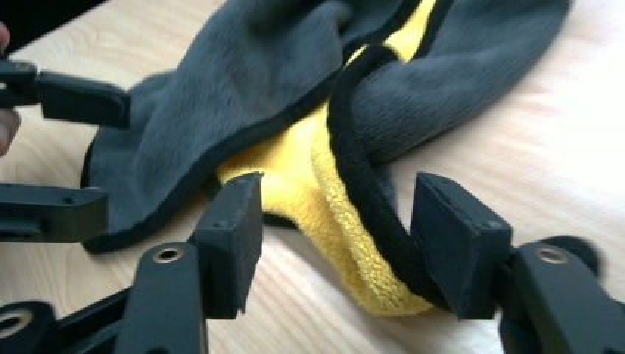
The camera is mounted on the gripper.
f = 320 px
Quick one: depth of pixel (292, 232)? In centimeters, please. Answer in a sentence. The camera is separated from pixel (292, 232) by 14.9 centimeters.
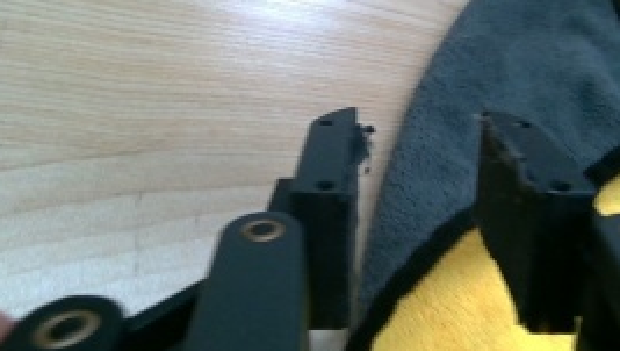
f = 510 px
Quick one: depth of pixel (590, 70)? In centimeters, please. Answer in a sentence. The camera is separated from pixel (590, 70) by 22.9 centimeters.
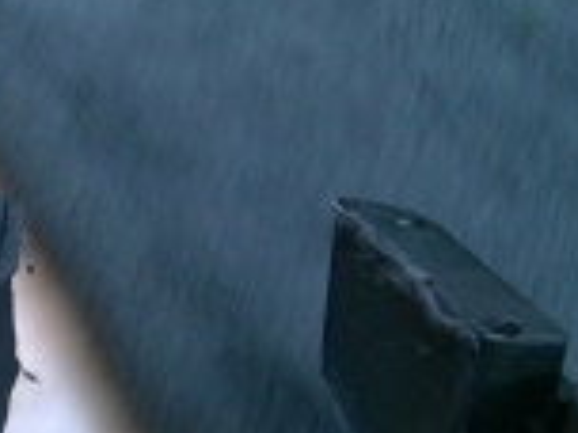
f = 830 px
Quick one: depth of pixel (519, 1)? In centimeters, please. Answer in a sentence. The camera is separated from pixel (519, 1) by 21.1 centimeters.
